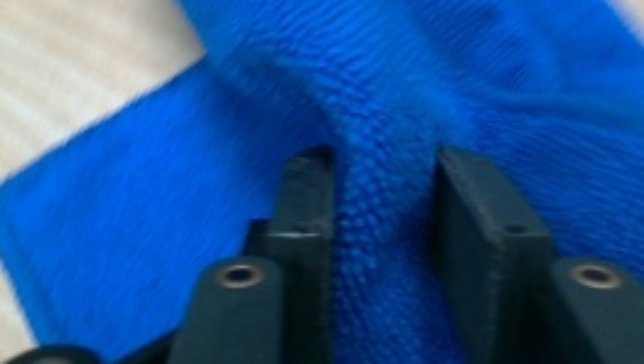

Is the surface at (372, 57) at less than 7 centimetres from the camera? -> no
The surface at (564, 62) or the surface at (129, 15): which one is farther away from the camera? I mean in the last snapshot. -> the surface at (129, 15)
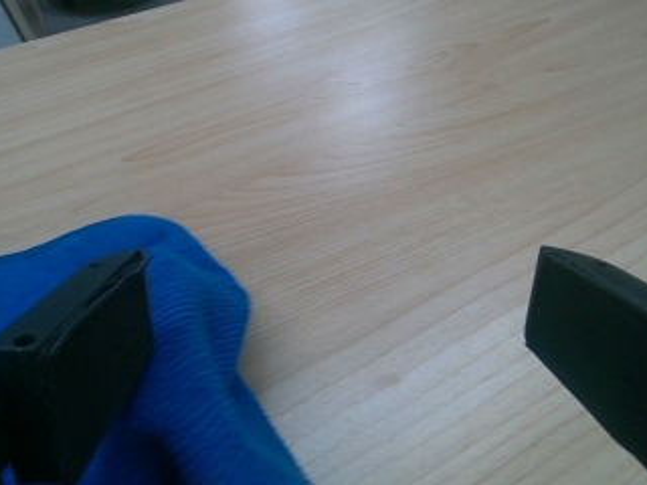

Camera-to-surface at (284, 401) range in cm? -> roughly 16.5 centimetres
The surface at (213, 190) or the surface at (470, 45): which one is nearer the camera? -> the surface at (213, 190)
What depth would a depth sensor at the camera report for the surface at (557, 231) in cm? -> roughly 21.7 centimetres
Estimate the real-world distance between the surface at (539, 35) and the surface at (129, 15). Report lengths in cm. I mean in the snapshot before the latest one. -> roughly 12.6 centimetres
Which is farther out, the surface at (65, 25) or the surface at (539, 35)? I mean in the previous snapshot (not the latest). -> the surface at (65, 25)
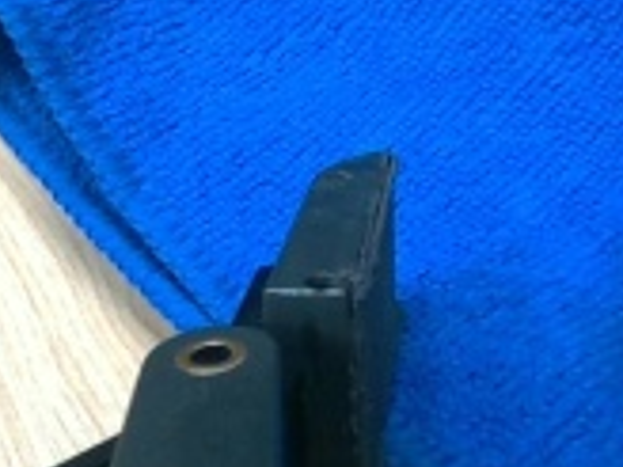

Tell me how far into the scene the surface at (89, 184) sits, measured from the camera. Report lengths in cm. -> roughly 15.1 centimetres
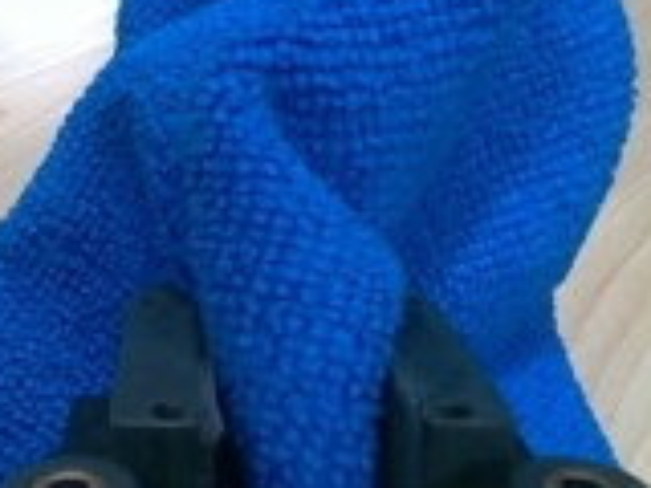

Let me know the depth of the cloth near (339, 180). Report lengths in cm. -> roughly 9.5 centimetres
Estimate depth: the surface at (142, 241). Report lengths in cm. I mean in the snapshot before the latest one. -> roughly 13.6 centimetres
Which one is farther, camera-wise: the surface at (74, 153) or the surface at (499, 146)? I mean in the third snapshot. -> the surface at (74, 153)
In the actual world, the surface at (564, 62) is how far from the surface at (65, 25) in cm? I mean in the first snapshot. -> roughly 15.2 centimetres
